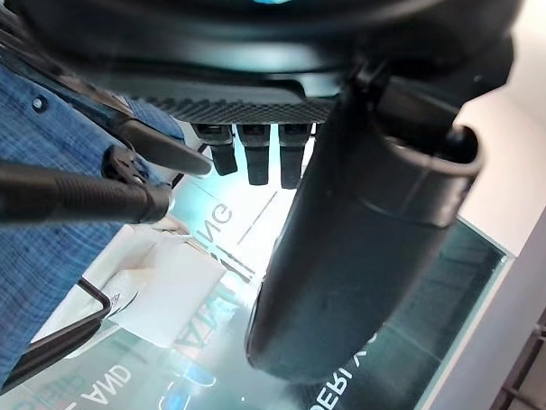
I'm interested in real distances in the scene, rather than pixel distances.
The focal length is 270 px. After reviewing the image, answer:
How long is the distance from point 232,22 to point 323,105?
0.026 meters

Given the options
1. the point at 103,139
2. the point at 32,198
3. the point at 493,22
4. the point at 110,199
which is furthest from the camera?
the point at 103,139

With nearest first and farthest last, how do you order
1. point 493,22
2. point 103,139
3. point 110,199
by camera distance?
point 493,22
point 110,199
point 103,139

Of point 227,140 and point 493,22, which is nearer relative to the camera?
point 493,22

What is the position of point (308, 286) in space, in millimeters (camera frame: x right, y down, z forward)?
(9, 19, 64)

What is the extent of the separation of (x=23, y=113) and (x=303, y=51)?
322mm

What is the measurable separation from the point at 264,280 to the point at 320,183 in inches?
1.40

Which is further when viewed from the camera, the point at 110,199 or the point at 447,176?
the point at 110,199

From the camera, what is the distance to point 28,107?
261 mm

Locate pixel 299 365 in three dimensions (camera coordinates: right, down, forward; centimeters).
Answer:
(0.8, 4.5, 7.5)

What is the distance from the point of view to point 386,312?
62 mm

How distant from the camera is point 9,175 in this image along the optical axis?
0.321ft

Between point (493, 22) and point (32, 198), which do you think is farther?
point (32, 198)

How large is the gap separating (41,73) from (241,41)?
12.70 inches

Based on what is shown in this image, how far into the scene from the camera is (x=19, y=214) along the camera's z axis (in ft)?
0.332

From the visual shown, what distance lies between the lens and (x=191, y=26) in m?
0.044

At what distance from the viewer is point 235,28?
44 mm

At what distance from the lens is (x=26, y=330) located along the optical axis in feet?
0.819

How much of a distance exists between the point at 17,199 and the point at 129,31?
0.298ft

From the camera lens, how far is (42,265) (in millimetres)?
249

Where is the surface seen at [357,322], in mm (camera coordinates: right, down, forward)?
(21, 29, 64)

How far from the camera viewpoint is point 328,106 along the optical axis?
2.39 inches

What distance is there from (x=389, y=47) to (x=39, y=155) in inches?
12.29
